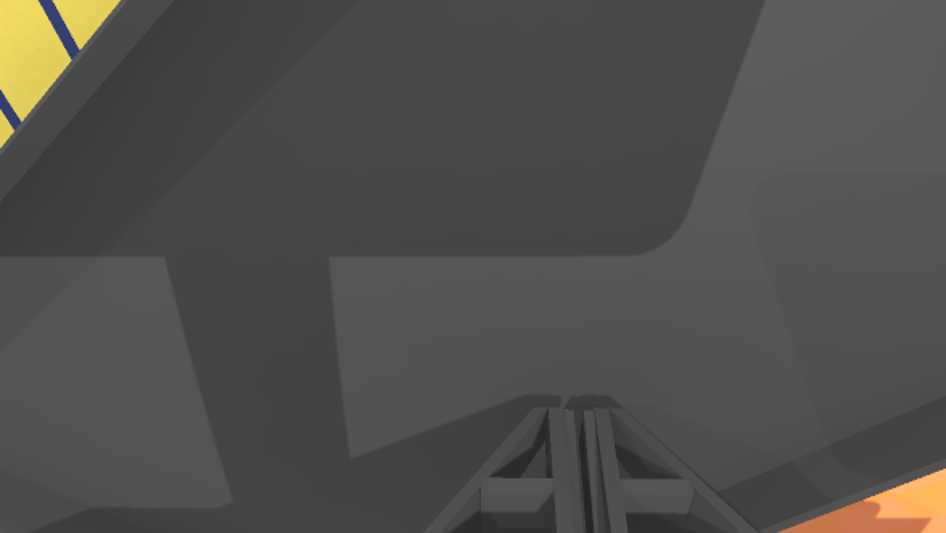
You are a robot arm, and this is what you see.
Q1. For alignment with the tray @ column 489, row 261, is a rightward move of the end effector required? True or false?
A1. False.

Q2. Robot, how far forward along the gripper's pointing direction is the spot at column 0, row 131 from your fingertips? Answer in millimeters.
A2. 6 mm.

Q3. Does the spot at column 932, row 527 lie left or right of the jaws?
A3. Right.

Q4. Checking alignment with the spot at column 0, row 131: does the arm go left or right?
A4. Left.

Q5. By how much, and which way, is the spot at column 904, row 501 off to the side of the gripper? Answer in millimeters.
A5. Right: 53 mm.

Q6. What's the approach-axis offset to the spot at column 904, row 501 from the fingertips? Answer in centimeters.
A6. 0.9 cm.

